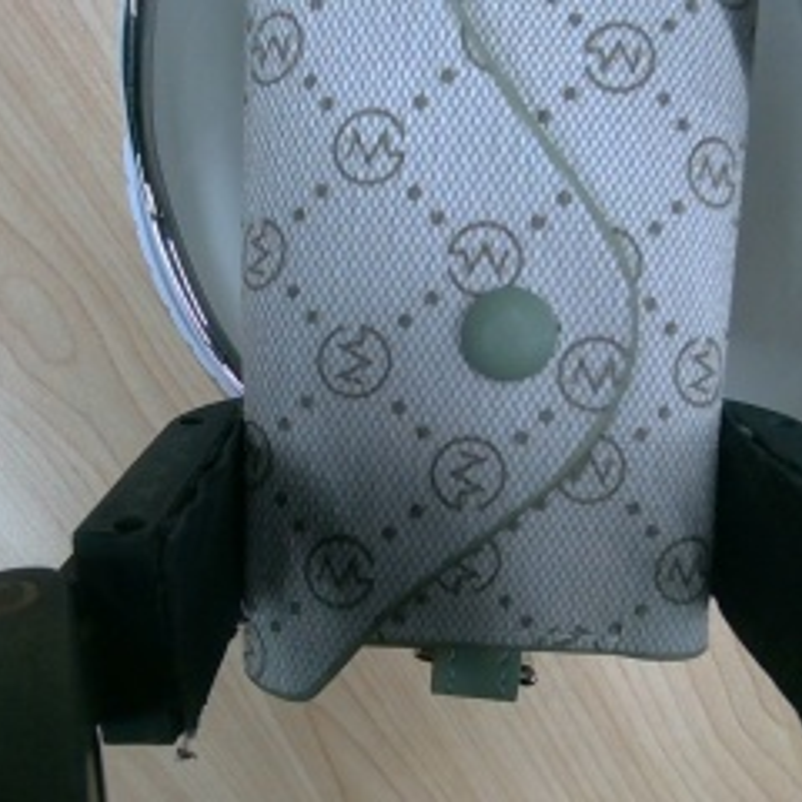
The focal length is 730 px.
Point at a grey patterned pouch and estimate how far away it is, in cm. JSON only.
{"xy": [482, 335], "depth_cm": 8.1}
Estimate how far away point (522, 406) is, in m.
0.083
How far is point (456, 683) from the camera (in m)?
0.089
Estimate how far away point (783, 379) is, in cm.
12.3
